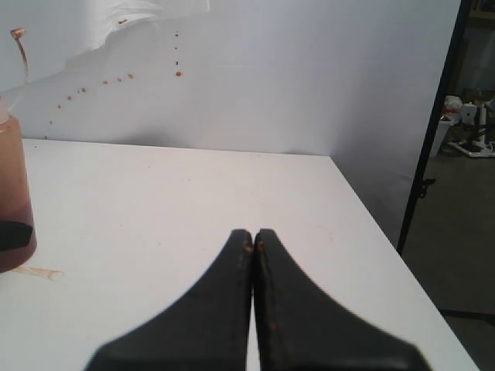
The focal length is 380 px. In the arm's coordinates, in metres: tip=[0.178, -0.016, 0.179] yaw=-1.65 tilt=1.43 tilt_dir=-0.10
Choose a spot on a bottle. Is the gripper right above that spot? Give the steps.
Bottle: pixel (18, 239)
Where the gripper would land: below the picture
Error right in the picture ≈ -0.181 m
Error up in the picture ≈ 0.176 m
Picture right, in the arm's axes = (cos(yaw), sin(yaw)) = (cos(-1.65), sin(-1.65)) = (-0.079, -0.997)
Picture up, in the arm's axes = (-sin(yaw), cos(yaw)) = (0.997, -0.079)
Move = error right × picture right + error up × picture up = -0.181 × (-0.079, -0.997) + 0.176 × (0.997, -0.079) = (0.190, 0.167) m
Goal = tip + move = (0.178, -0.016) + (0.190, 0.167) = (0.368, 0.151) m
Length of the move = √(0.190² + 0.167²) = 0.253 m
Lined up (within 0.02 m)? 0.253 ≥ 0.02, so no
